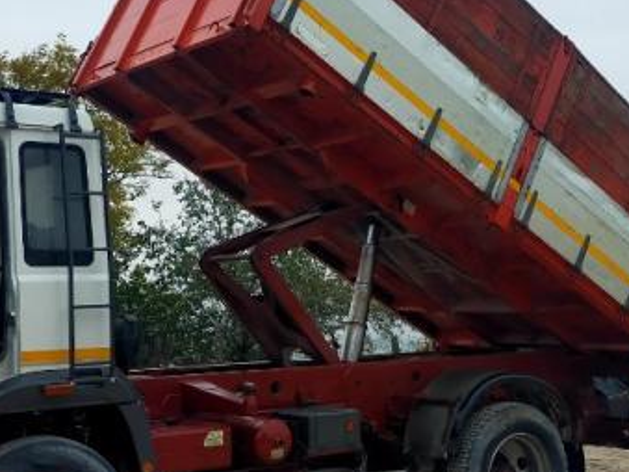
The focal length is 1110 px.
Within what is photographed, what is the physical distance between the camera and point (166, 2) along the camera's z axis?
690 centimetres

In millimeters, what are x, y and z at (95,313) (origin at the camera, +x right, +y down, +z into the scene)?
(-1155, 406, 5822)

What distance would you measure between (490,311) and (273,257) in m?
1.89

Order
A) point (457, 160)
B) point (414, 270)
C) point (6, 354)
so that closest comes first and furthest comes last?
1. point (6, 354)
2. point (457, 160)
3. point (414, 270)

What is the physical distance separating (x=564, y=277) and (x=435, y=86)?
5.33ft

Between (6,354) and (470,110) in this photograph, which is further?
(470,110)

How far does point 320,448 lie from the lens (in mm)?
6935

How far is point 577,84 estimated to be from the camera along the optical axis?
735 cm

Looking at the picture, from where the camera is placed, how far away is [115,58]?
282 inches

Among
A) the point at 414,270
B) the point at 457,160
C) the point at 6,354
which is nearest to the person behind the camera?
the point at 6,354

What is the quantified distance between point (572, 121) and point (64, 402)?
3.75 metres

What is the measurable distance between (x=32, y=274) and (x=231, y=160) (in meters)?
2.31

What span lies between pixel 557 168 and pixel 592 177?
0.35 meters

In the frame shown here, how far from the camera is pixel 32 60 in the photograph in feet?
66.2

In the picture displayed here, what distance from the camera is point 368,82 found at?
20.8ft

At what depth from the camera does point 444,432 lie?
733 cm

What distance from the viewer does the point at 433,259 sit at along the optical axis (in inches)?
310

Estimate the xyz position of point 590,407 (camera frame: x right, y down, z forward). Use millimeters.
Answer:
(2090, 1299, 8392)

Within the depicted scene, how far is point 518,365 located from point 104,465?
138 inches

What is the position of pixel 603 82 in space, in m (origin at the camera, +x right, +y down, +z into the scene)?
(1.94, -1.02, 7.52)

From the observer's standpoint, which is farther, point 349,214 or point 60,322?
point 349,214

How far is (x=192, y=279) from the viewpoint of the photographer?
16.7m
